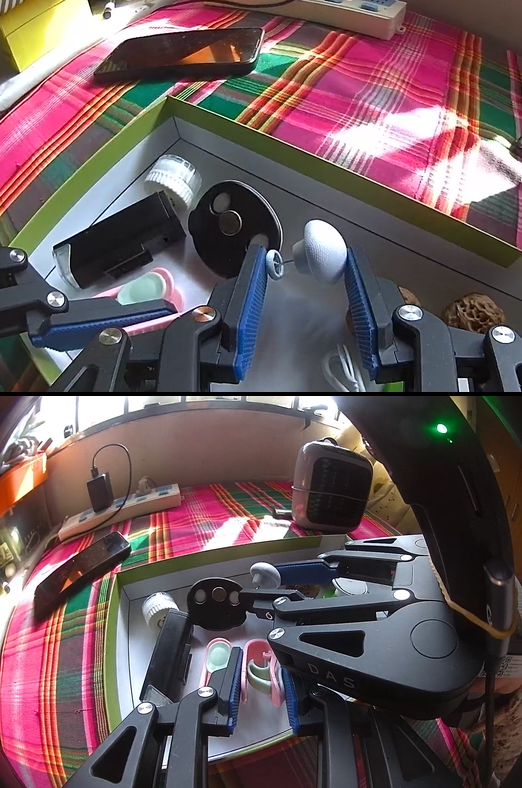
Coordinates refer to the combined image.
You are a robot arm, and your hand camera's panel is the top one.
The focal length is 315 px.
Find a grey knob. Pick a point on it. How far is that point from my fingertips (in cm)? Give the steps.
Where the fingertips would meet: pixel (305, 261), depth ≈ 12.9 cm
Grey knob: pixel (323, 252), depth ≈ 10.8 cm
Ahead = object depth - fingertip depth = 10.8 - 12.9 = -2.1 cm
Right of the fingertips ≈ 0.6 cm
Down from the fingertips ≈ -1.0 cm
Total distance = sqrt(ahead^2 + right^2 + down^2) = sqrt((-2.1)^2 + 0.6^2 + (-1.0)^2) = 2.4 cm
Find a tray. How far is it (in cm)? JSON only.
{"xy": [406, 203], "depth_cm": 12.7}
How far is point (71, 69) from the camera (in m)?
0.27
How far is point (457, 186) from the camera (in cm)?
17.5
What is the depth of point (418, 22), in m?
0.34
